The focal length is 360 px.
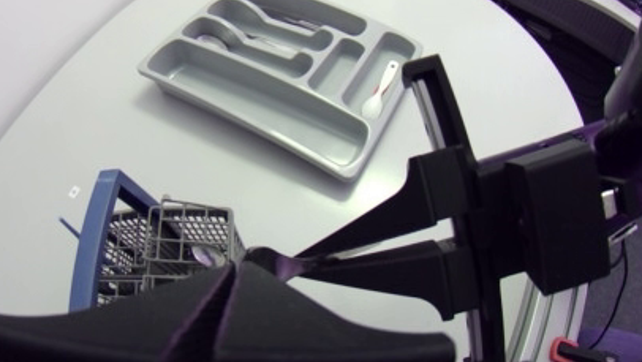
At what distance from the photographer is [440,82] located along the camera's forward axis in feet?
0.526

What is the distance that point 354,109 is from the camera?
0.504m

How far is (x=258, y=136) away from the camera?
48.3cm

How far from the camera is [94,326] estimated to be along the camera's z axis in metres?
0.042

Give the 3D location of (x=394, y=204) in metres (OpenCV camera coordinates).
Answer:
(0.032, 0.010, 0.154)

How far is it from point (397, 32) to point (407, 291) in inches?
19.50

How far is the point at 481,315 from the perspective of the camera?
0.502 feet

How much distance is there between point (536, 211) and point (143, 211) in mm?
280

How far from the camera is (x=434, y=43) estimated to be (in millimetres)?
592

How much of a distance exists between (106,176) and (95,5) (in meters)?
0.625

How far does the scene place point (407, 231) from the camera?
15.2cm

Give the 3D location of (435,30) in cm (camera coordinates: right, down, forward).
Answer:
(22.6, -27.7, 61.2)

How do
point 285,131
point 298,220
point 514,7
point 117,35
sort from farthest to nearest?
point 514,7, point 117,35, point 285,131, point 298,220

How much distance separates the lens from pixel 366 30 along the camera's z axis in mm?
534

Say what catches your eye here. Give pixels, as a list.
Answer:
- grey drawer organizer (255,120)

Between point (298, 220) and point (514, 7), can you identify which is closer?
point (298, 220)

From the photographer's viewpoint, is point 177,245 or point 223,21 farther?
point 223,21

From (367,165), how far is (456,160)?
1.047 feet
